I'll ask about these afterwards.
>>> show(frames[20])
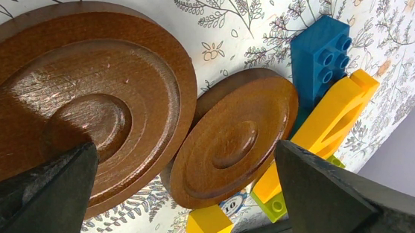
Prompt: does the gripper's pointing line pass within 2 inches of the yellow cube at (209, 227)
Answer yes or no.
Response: no

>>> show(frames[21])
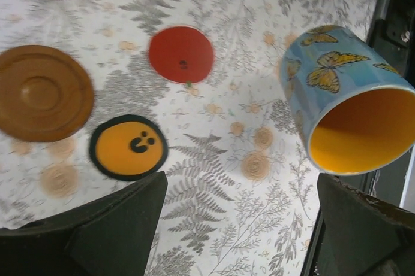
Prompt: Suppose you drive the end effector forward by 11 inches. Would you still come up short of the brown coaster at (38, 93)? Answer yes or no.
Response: no

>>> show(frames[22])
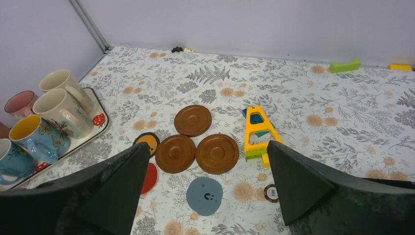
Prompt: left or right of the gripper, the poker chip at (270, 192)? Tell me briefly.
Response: Looks like right.

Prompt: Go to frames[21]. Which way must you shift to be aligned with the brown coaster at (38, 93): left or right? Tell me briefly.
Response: Looks like left.

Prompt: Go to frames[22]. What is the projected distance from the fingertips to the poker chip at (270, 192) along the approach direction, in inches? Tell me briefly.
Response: About 3.6 inches.

